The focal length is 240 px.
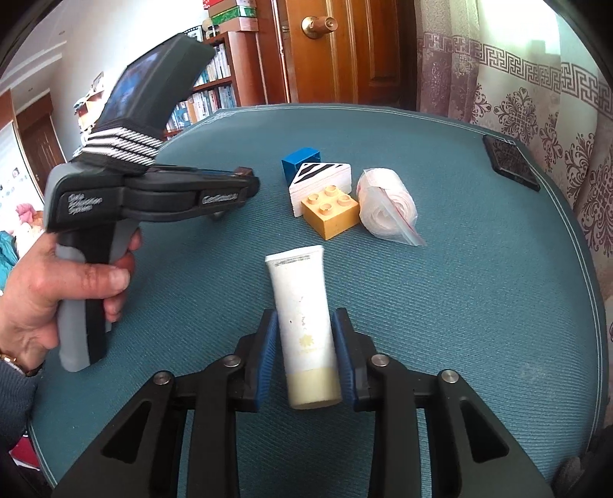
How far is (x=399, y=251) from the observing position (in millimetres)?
152

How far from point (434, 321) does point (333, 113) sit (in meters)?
0.415

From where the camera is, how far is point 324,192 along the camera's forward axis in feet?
0.573

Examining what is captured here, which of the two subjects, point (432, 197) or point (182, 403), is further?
point (432, 197)

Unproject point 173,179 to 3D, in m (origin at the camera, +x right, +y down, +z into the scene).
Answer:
(-0.060, -0.035, 0.094)

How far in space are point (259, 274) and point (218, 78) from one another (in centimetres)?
133.8

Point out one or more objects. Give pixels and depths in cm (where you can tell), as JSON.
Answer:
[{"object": "zebra-striped white wedge block", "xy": [318, 178], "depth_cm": 17.5}, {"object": "clear bag", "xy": [387, 205]}, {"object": "yellow brick", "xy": [331, 211], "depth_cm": 15.6}, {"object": "white tube", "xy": [301, 303], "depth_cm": 11.1}, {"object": "blue brick", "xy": [301, 161], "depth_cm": 19.2}]

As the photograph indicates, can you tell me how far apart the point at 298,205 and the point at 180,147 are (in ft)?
1.190

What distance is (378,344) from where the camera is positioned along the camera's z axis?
0.113m

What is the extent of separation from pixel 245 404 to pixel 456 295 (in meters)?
0.131

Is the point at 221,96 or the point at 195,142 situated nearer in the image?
the point at 195,142

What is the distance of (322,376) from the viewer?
0.090m

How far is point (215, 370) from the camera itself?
0.070 meters

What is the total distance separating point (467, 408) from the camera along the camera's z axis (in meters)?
0.049

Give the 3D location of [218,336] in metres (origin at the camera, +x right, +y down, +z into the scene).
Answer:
(-0.050, 0.048, 0.128)

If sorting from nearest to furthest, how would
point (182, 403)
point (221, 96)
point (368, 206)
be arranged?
point (182, 403)
point (368, 206)
point (221, 96)

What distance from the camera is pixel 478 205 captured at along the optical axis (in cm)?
17.3

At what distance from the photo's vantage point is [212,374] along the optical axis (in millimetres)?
68
